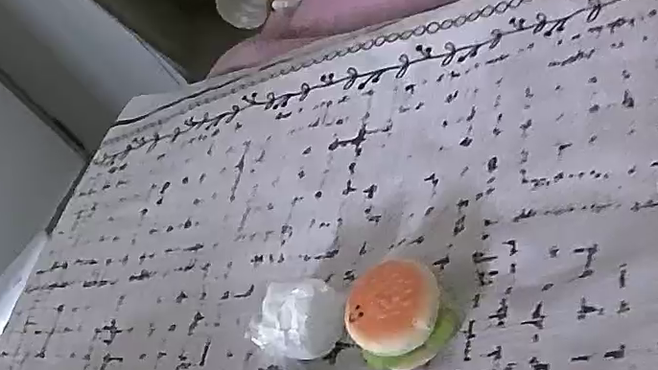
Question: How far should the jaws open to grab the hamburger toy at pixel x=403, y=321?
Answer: 4.7 cm

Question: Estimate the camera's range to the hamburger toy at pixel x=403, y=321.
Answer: 32.5 cm

